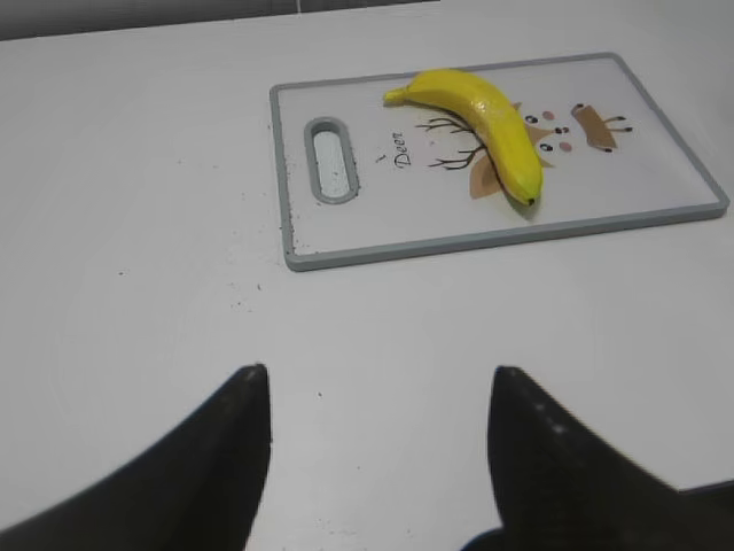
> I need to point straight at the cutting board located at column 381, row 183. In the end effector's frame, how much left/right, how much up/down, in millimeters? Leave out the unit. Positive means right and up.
+6, -34
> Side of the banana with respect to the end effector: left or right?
right
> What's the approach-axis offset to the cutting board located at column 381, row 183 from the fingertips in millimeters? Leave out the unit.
370
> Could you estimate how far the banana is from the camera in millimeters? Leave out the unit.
504
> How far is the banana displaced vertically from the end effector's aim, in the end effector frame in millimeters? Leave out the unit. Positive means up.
+36
